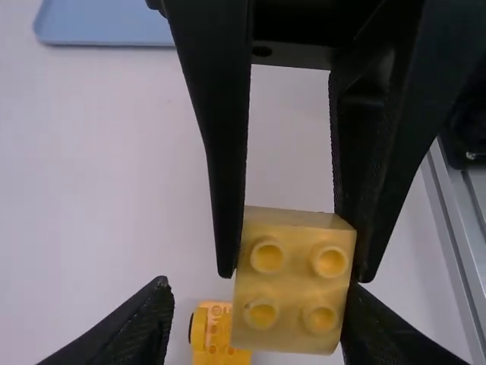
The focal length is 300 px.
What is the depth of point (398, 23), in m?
0.069
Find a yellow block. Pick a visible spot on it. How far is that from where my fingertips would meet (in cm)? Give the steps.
Where the fingertips would meet: pixel (251, 293), depth ≈ 9.5 cm
Yellow block: pixel (295, 283), depth ≈ 7.8 cm
Forward = object depth − fingertip depth = 7.8 − 9.5 = -1.7 cm
Right of the fingertips ≈ 1.2 cm
Down from the fingertips ≈ -0.9 cm
Straight-line distance = √(forward² + right² + down²) = √((-1.7)² + 1.2² + (-0.9)²) = 2.3 cm
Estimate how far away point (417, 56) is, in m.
0.060
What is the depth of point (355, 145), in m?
0.101
